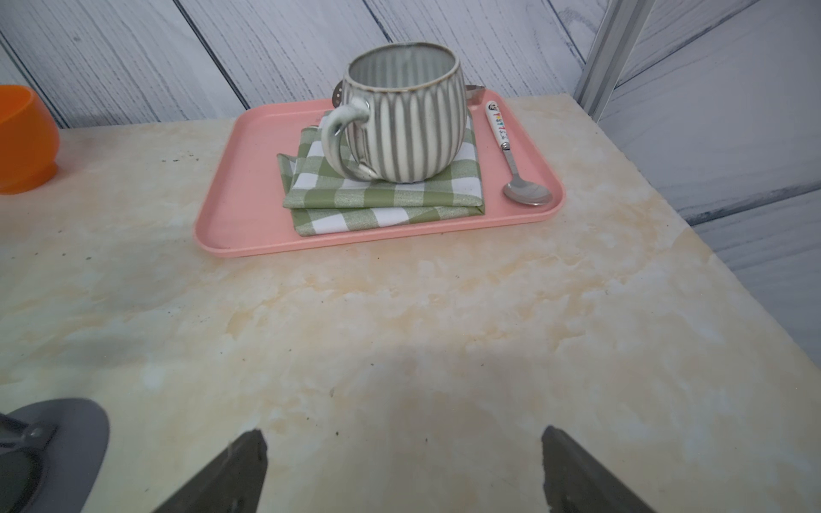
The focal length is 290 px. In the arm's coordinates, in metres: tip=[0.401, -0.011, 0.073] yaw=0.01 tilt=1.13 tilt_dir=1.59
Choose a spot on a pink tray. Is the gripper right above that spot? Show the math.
Pink tray: pixel (243, 225)
Where the gripper would land: (408, 466)
Error right in the picture ≈ -0.140 m
Error up in the picture ≈ 0.160 m
Picture right, in the arm's axes = (cos(yaw), sin(yaw)) = (cos(0.01), sin(0.01)) = (1.000, 0.010)
Picture up, in the arm's axes = (-sin(yaw), cos(yaw)) = (-0.010, 1.000)
Move = error right × picture right + error up × picture up = -0.140 × (1.000, 0.010) + 0.160 × (-0.010, 1.000) = (-0.142, 0.159) m
Goal = tip + move = (0.401, -0.011) + (-0.142, 0.159) = (0.259, 0.148) m
Length of the move = √((-0.142)² + 0.159²) = 0.213 m
Lined up (within 0.02 m)? 0.213 ≥ 0.02, so no
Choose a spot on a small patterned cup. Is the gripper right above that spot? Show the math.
Small patterned cup: pixel (400, 114)
Where the gripper would land: (408, 466)
Error right in the picture ≈ -0.005 m
Error up in the picture ≈ 0.176 m
Picture right, in the arm's axes = (cos(yaw), sin(yaw)) = (cos(0.01), sin(0.01)) = (1.000, 0.010)
Picture up, in the arm's axes = (-sin(yaw), cos(yaw)) = (-0.010, 1.000)
Move = error right × picture right + error up × picture up = -0.005 × (1.000, 0.010) + 0.176 × (-0.010, 1.000) = (-0.007, 0.176) m
Goal = tip + move = (0.401, -0.011) + (-0.007, 0.176) = (0.394, 0.165) m
Length of the move = √((-0.007)² + 0.176²) = 0.176 m
Lined up (within 0.02 m)? 0.176 ≥ 0.02, so no
